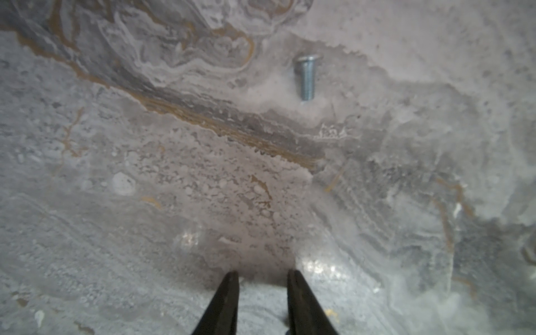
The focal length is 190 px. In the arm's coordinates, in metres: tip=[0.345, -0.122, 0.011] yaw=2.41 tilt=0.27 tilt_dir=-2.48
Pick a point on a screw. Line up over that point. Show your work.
Screw: at (306, 60)
Going straight down, the gripper lands at: (263, 277)
Gap right in the picture ≈ 0.018 m
Gap up in the picture ≈ 0.094 m
Picture right, in the arm's axes = (cos(yaw), sin(yaw)) = (cos(2.41), sin(2.41)) = (-0.744, 0.668)
Picture up, in the arm's axes = (-sin(yaw), cos(yaw)) = (-0.668, -0.744)
Move = gap right · picture right + gap up · picture up = 0.018 · (-0.744, 0.668) + 0.094 · (-0.668, -0.744) = (-0.076, -0.058) m
Goal = tip + move = (0.345, -0.122) + (-0.076, -0.058) = (0.269, -0.180) m
Distance to move = √((-0.076)² + (-0.058)²) = 0.096 m
Lined up to begin with (within 0.02 m)? 0.096 ≥ 0.02, so no
